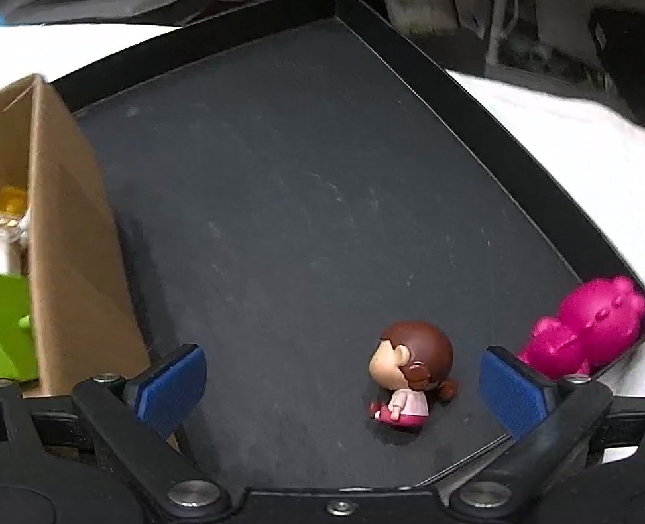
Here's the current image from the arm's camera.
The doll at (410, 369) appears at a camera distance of 17.1 cm.
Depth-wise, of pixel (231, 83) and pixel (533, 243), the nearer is pixel (533, 243).
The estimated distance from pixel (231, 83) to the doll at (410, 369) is 24.1 cm.
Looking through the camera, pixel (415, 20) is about 59.5 cm away.
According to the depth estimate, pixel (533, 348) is 18.1 cm from the camera.
